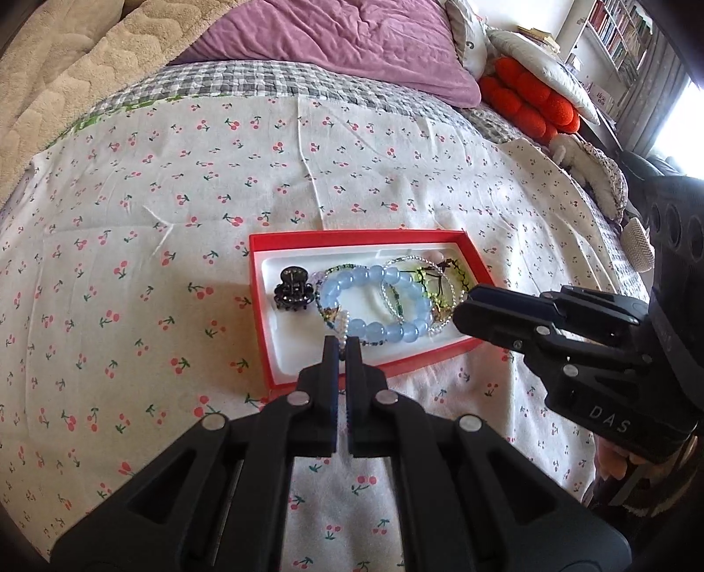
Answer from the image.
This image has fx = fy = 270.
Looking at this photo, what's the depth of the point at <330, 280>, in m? 0.171 m
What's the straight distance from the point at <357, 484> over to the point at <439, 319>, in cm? 12.9 cm
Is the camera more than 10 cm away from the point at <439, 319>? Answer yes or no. yes
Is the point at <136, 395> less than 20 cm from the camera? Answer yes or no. yes
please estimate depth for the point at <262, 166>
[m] 0.256 m
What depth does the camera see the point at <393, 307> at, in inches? 7.1 in
